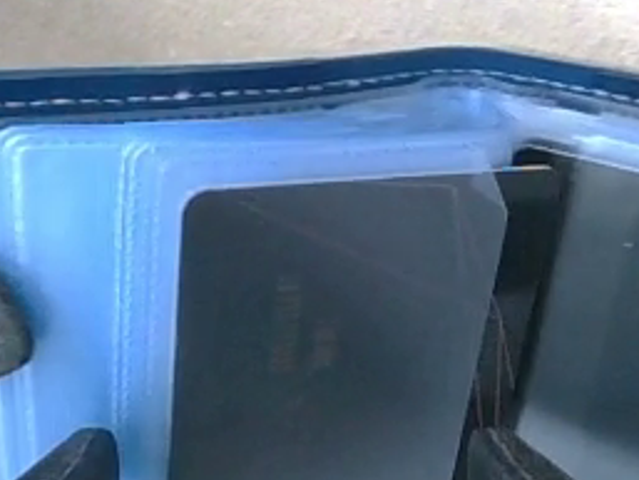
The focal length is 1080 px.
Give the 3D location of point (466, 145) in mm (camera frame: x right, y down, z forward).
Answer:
(19, -12, 145)

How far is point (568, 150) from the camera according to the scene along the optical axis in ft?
0.50

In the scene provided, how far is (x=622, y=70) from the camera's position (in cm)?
15.6

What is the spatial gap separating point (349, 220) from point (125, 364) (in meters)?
0.04

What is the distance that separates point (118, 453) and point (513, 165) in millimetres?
67

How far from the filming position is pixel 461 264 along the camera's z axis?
0.492 ft

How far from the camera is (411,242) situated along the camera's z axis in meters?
0.14

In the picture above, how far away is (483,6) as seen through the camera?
0.534 feet

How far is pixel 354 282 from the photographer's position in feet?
0.47

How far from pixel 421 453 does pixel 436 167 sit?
4.5cm

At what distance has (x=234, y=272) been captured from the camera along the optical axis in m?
0.14

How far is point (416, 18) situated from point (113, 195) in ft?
0.20

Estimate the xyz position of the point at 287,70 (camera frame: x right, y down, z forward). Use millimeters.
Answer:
(-5, -23, 153)

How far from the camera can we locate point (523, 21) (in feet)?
0.53

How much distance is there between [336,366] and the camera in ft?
0.49

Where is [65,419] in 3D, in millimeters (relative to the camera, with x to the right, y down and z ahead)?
(-35, 25, 146)

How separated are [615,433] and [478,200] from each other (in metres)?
0.04

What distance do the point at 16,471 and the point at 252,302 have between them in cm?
4.3
